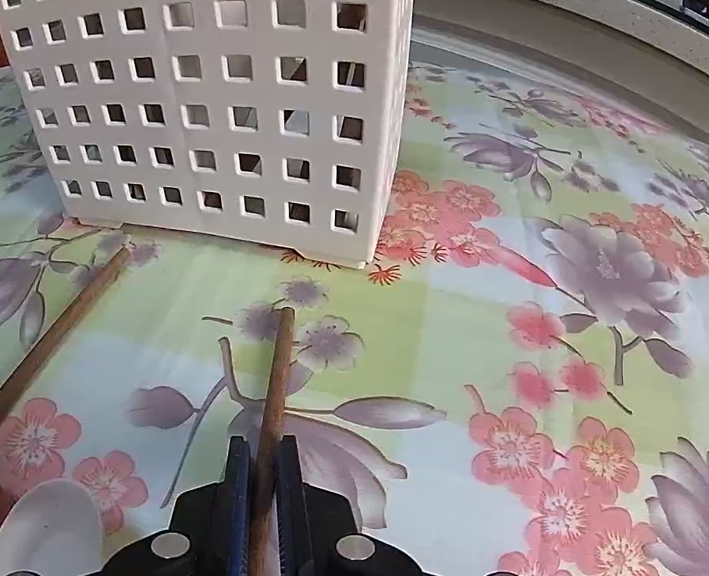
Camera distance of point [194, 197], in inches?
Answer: 6.8 inches
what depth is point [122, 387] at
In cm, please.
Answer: 14.0 centimetres
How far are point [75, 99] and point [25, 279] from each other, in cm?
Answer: 8.2 centimetres
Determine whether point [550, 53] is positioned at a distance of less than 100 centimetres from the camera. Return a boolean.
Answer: true
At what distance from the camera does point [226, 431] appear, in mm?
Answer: 133 millimetres
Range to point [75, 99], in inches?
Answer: 5.8 inches
